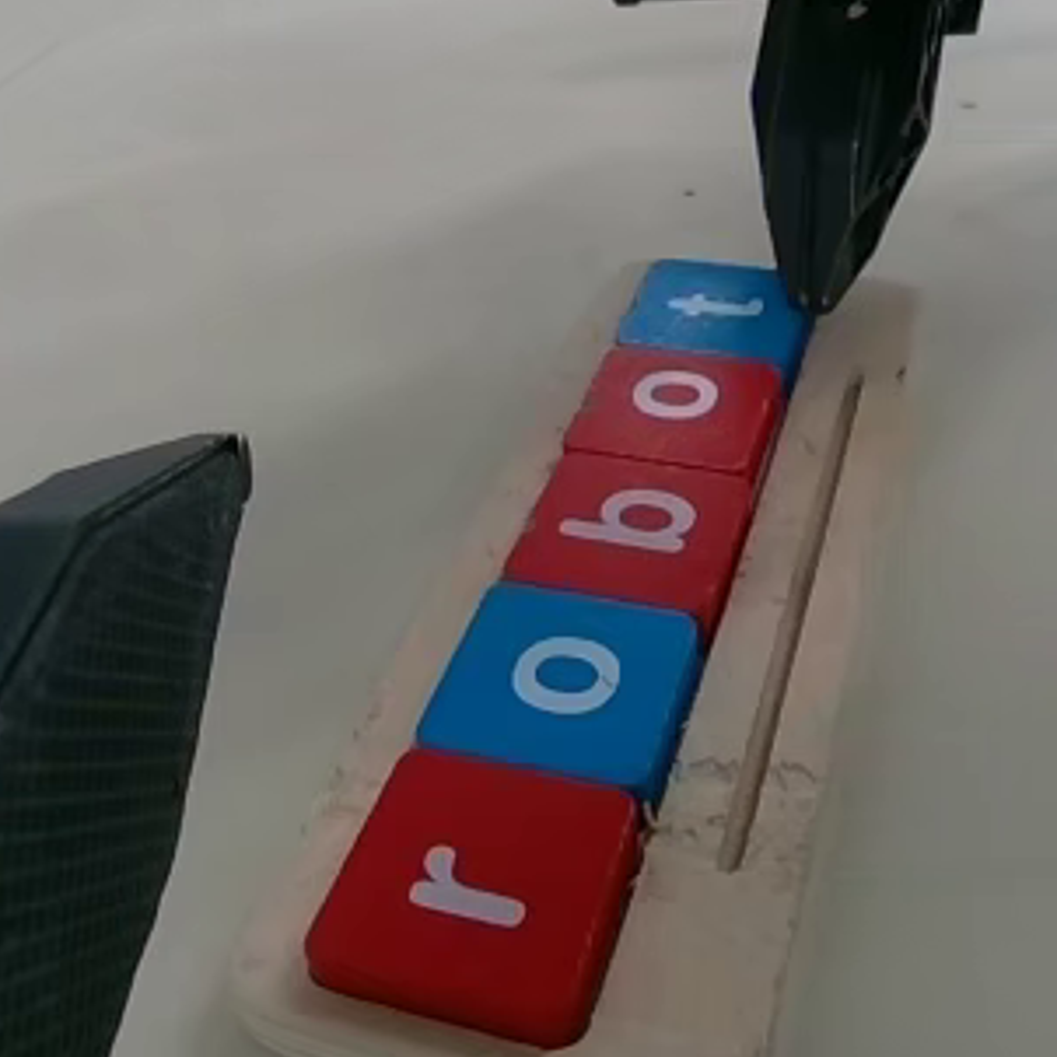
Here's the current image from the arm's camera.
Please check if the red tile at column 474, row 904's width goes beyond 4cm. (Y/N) N.
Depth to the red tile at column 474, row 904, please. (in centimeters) Roughly 14.5cm.
